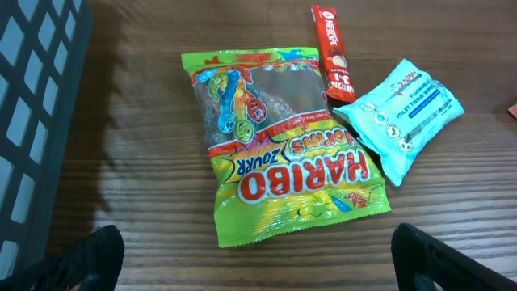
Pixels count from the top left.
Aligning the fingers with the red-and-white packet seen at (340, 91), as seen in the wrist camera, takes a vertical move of 0.6 centimetres up.
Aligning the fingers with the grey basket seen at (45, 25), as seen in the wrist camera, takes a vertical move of 6.8 centimetres up.
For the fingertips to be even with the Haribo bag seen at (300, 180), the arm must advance 9.4 centimetres.
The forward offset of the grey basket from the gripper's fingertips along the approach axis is 13.8 centimetres.
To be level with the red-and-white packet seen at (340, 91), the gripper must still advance 18.7 centimetres.
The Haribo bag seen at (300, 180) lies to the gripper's right.
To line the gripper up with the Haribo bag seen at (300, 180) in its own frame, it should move 3.1 centimetres right and 3.7 centimetres down.
